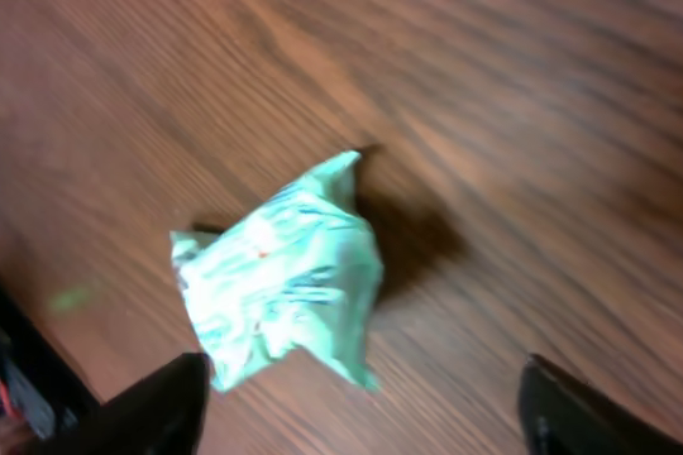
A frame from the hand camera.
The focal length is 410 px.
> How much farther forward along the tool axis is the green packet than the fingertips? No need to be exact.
5cm
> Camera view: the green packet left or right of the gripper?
left
